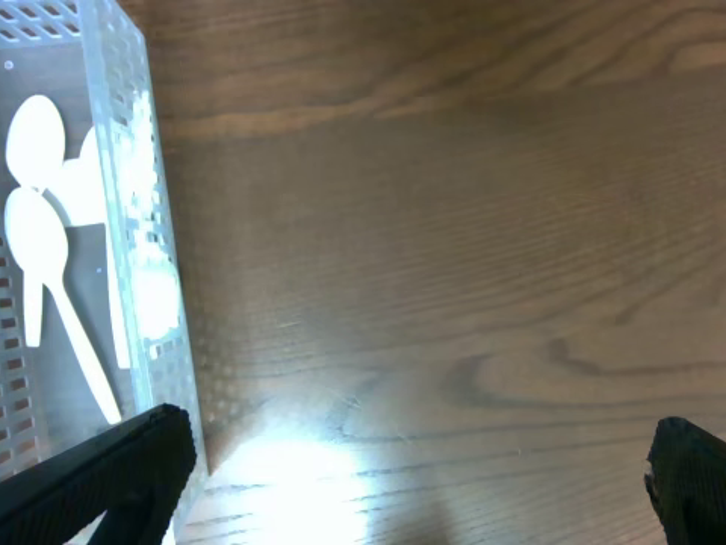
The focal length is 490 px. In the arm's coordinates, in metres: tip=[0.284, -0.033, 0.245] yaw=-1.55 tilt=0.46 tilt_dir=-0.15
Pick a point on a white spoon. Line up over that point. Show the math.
White spoon: pixel (37, 130)
Going straight down, the gripper lands at: (388, 327)
Gap right in the image ≈ -0.238 m
Gap up in the image ≈ 0.132 m
Image right, in the arm's axes = (cos(yaw), sin(yaw)) = (cos(-1.55), sin(-1.55)) = (0.021, -1.000)
Image up, in the arm's axes = (-sin(yaw), cos(yaw)) = (1.000, 0.021)
Move = gap right · image right + gap up · image up = -0.238 · (0.021, -1.000) + 0.132 · (1.000, 0.021) = (0.127, 0.241) m
Target = tip + move = (0.284, -0.033) + (0.127, 0.241) = (0.411, 0.208) m
Distance to move = √(0.127² + 0.241²) = 0.272 m
Lined up before the move (within 0.02 m)? 0.272 ≥ 0.02, so no
